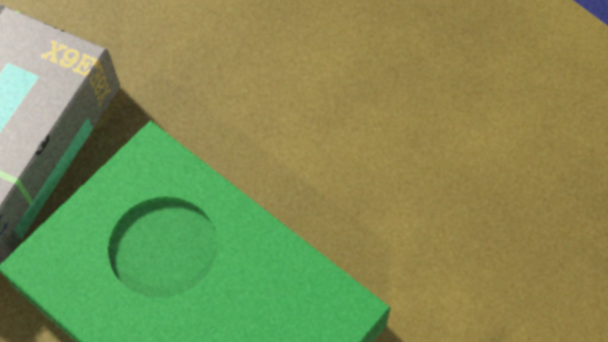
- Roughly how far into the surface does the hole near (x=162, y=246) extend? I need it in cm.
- ~0.3 centimeters
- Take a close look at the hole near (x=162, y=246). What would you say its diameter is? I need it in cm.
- ~3.4 centimeters
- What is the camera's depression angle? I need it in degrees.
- ~63°
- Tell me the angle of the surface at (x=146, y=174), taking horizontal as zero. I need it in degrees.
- ~0°
